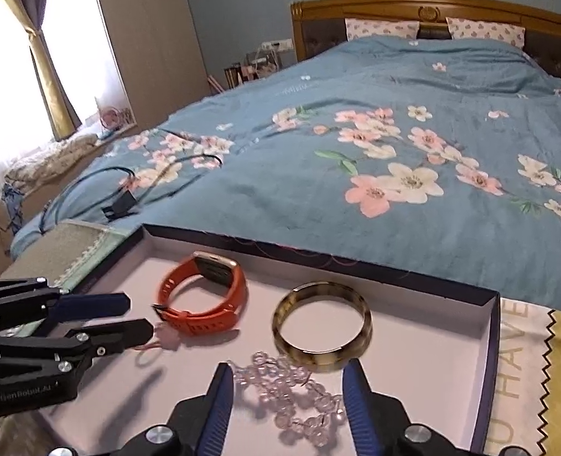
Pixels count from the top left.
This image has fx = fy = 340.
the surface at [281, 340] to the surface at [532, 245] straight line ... 33.6 cm.
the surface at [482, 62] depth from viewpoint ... 125.9 cm.
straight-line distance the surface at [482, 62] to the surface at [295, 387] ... 168.7 cm.
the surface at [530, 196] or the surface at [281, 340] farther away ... The surface at [530, 196].
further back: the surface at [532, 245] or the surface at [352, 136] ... The surface at [352, 136].
